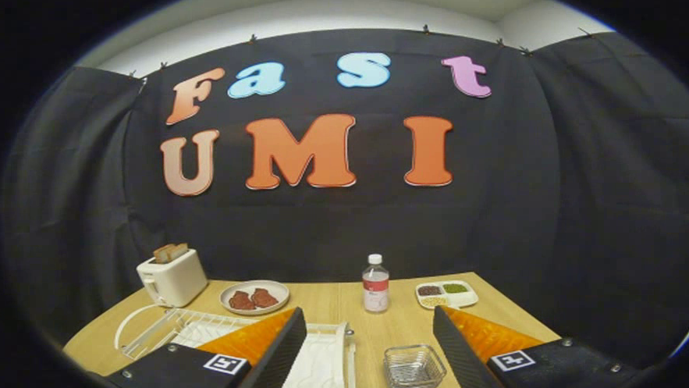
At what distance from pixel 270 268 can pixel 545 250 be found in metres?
0.983

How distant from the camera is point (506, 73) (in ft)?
2.282

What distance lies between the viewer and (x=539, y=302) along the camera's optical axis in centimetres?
70.1

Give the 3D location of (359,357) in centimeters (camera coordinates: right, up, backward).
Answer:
(2.3, -34.2, -37.7)

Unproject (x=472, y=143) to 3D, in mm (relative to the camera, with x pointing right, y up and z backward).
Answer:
(395, 194, -720)

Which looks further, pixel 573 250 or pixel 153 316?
pixel 573 250

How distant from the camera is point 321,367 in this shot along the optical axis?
13.58 inches

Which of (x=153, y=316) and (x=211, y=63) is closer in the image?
(x=153, y=316)

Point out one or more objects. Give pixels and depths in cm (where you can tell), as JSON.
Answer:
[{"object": "wire basket", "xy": [413, 371]}, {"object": "dish rack", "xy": [323, 378], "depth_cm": 31.4}]

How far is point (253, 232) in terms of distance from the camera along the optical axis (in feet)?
2.541

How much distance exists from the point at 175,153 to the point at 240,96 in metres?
0.333

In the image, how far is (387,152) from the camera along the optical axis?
2.409 ft

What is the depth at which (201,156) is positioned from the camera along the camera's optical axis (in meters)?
0.771

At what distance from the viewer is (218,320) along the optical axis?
0.493 m

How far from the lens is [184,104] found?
2.510ft

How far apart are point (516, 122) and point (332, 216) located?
28.17 inches

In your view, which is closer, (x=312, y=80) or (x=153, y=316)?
(x=153, y=316)

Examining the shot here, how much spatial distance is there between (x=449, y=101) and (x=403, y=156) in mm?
265
